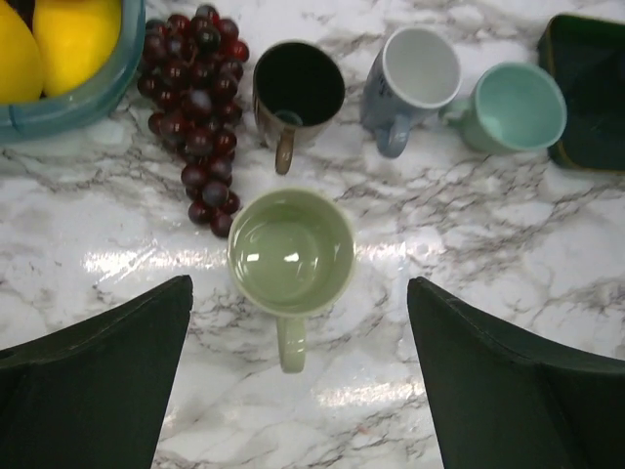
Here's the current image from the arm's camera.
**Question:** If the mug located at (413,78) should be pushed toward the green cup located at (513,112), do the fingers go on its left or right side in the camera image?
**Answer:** left

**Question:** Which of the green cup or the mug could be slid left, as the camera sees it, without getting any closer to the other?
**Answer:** the mug

